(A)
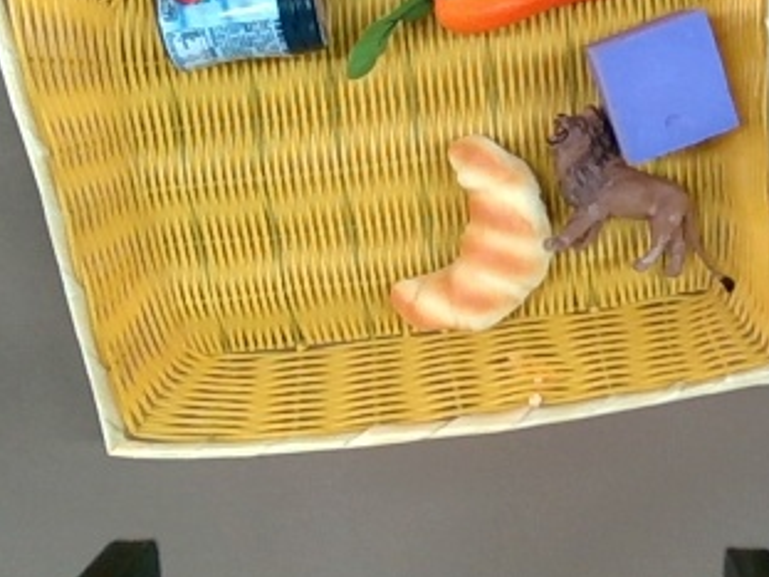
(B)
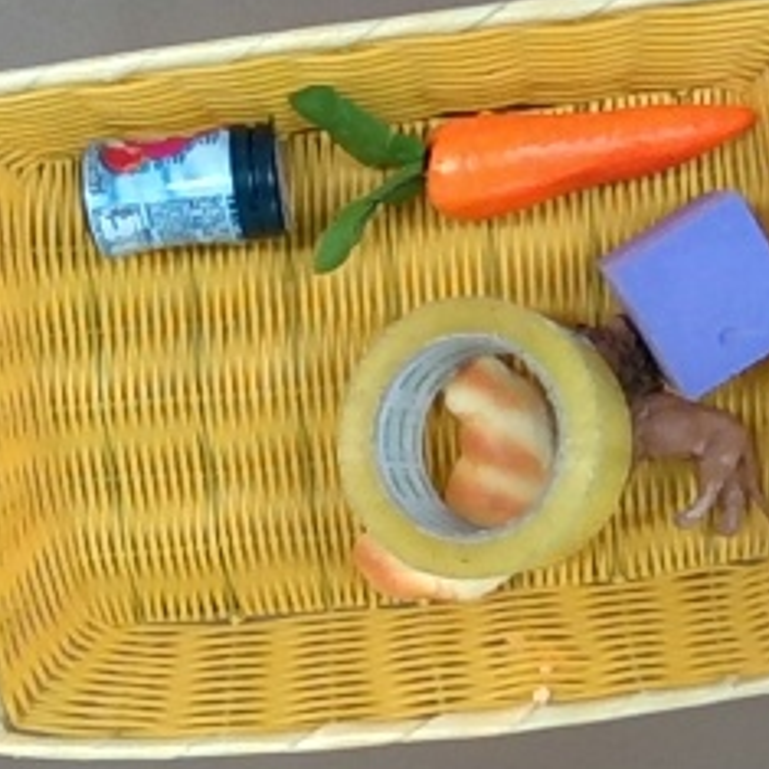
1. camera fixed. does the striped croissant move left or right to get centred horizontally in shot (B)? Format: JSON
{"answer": "left"}
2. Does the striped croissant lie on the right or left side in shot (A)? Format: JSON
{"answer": "right"}
